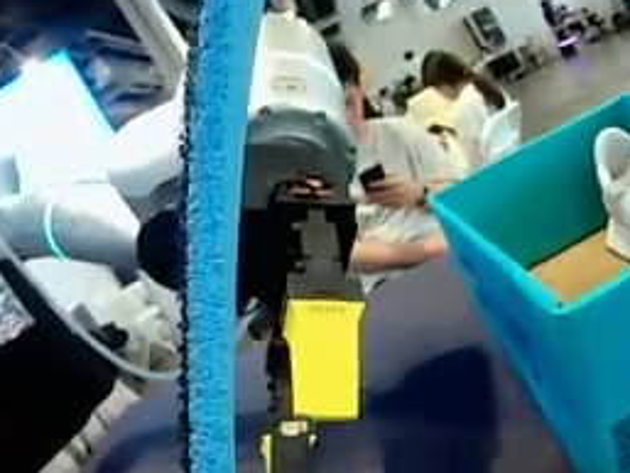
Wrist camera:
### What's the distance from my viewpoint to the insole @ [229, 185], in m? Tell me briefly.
The insole @ [229, 185] appears at a camera distance of 0.062 m.

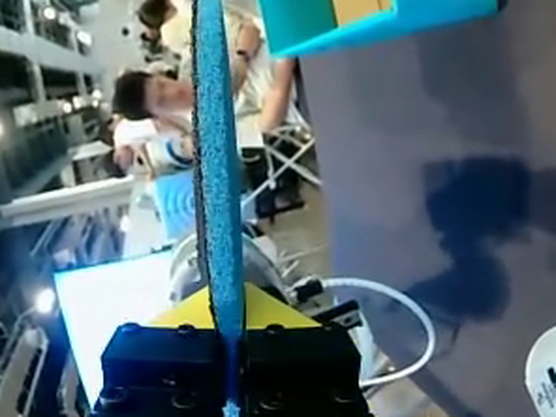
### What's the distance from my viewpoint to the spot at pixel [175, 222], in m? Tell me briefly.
The spot at pixel [175, 222] appears at a camera distance of 3.186 m.

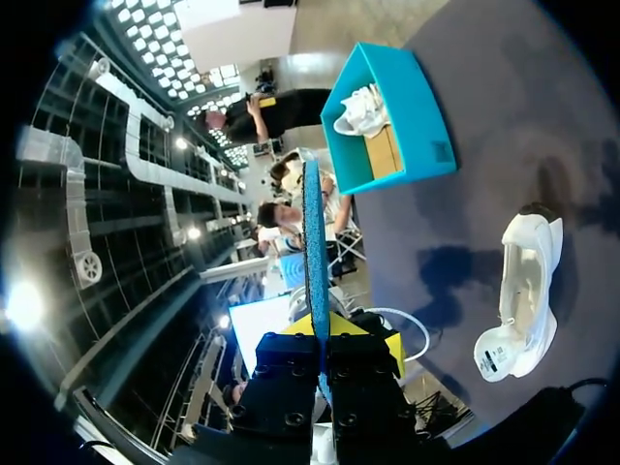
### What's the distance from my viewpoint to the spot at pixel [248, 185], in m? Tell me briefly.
The spot at pixel [248, 185] appears at a camera distance of 7.056 m.

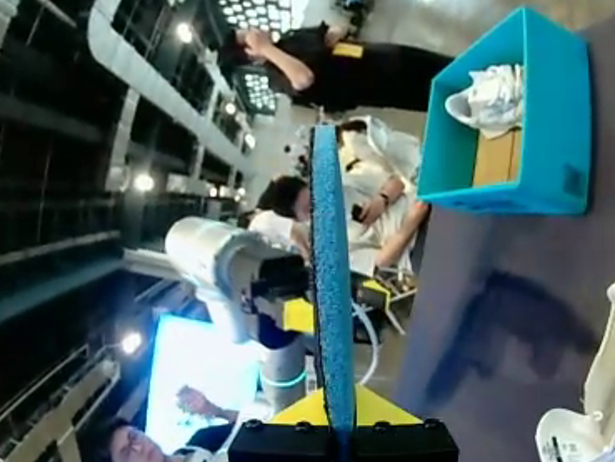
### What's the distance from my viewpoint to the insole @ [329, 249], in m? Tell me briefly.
The insole @ [329, 249] appears at a camera distance of 0.098 m.

